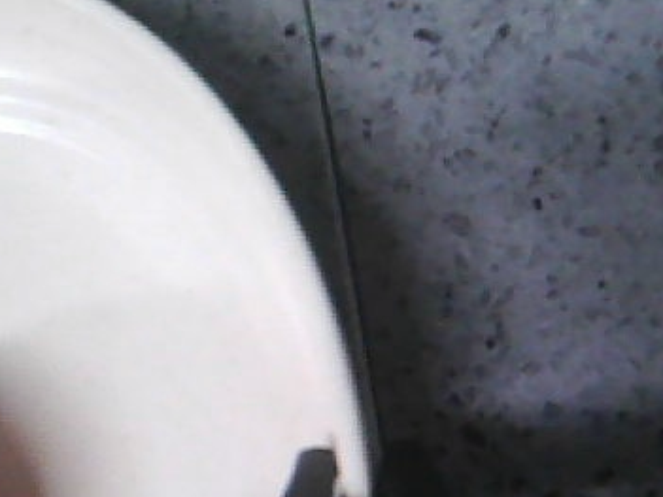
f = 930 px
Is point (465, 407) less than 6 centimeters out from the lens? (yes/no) no
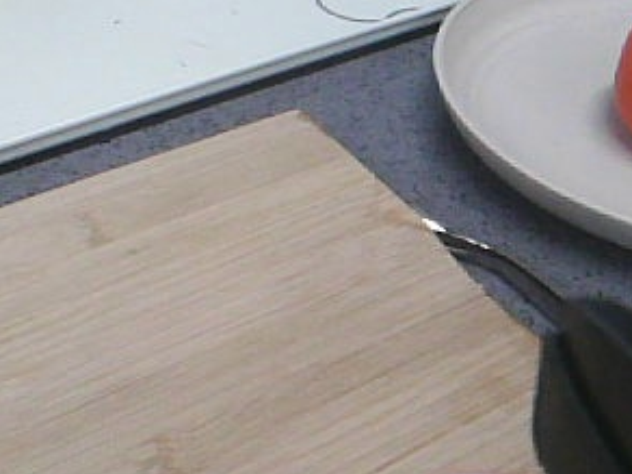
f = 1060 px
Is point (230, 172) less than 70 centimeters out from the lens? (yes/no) yes
